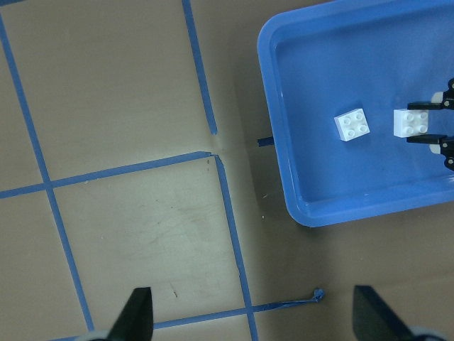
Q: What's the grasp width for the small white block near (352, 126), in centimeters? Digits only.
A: 3.5
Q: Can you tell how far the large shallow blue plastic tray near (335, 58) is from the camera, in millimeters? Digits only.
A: 416
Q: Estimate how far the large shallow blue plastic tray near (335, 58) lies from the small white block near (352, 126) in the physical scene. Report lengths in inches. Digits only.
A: 3.5
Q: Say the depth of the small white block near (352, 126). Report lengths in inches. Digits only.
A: 16.2
